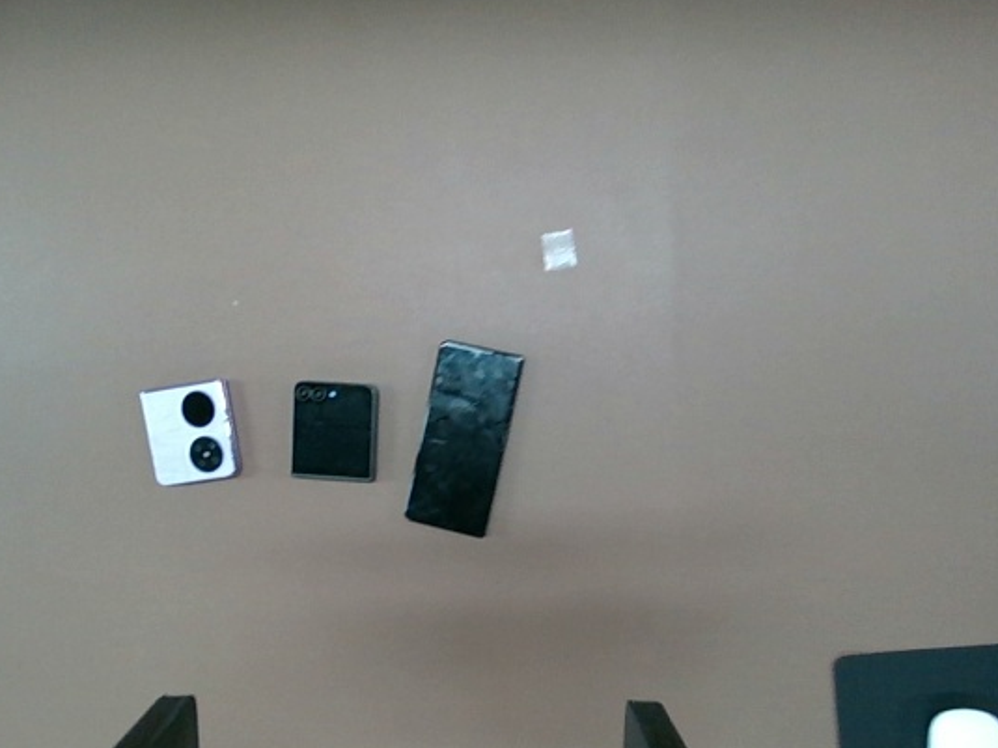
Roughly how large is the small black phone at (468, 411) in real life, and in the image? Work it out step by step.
Real size: about 15.7 cm
Endpoints: (444, 528), (482, 347)
Size in the image = sqrt((482 - 444)^2 + (528 - 347)^2) = 185 px
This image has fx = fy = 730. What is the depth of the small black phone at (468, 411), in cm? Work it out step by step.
Distance = focal length * real size / size in the image = 730 * 15.7 / 185 = 62.0 cm
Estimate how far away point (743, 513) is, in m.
0.597
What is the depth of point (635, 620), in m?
0.617
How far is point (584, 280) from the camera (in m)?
0.592
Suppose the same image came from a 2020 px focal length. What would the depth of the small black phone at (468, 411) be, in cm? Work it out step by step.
Distance = focal length * real size / size in the image = 2020 * 15.7 / 185 = 171.4 cm
